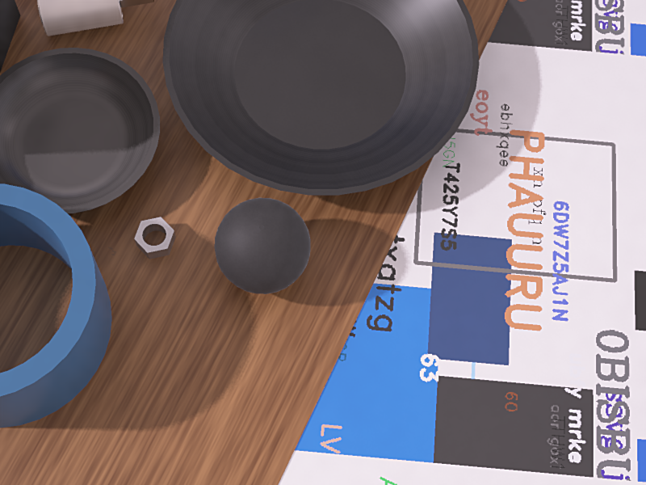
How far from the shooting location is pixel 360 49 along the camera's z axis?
0.57m

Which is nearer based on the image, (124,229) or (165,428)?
(165,428)

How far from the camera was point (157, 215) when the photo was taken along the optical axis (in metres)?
0.54

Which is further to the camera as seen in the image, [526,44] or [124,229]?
[526,44]

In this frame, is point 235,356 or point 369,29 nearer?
point 235,356

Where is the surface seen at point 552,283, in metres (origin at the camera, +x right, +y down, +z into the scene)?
(0.106, 0.019, 0.537)

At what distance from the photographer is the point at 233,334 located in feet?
1.72

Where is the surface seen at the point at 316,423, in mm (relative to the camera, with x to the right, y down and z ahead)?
(-3, 79, 510)

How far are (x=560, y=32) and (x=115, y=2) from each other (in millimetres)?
223

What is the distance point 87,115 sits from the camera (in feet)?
1.83

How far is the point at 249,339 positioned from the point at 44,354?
9.6 cm

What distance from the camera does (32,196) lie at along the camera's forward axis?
1.617 ft

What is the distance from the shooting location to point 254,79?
1.861ft

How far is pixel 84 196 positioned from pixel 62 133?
36 mm

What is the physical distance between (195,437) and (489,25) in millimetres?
254

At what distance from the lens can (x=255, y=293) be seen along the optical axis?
53.1 centimetres

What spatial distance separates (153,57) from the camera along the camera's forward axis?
0.57 m
